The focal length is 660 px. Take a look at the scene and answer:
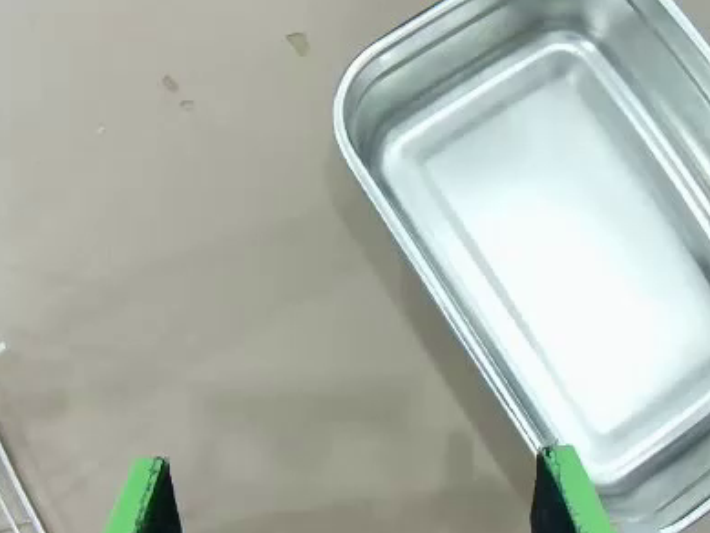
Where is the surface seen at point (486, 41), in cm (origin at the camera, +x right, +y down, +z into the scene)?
(5.2, -8.8, 24.6)

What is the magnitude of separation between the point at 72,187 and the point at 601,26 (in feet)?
0.772

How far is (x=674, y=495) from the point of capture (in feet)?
0.735

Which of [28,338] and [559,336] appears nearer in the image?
[559,336]

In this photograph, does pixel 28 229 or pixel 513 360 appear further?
pixel 28 229

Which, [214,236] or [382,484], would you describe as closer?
[382,484]

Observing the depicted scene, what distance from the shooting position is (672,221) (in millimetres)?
242

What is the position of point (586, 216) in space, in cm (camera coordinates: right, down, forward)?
(9.0, -2.0, 24.6)

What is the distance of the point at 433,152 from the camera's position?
255mm

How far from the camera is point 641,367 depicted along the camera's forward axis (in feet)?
0.771

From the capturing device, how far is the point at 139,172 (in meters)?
0.270

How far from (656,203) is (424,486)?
0.467ft

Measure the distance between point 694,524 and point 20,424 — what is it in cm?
28.8

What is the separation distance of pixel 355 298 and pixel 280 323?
1.21 inches

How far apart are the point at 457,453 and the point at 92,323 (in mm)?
158

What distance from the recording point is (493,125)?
0.255m

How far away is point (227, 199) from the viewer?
0.264m

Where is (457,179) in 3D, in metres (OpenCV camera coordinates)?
(0.040, -0.034, 0.253)

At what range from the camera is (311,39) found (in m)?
0.269

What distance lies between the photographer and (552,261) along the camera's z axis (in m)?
0.245

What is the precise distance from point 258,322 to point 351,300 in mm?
38
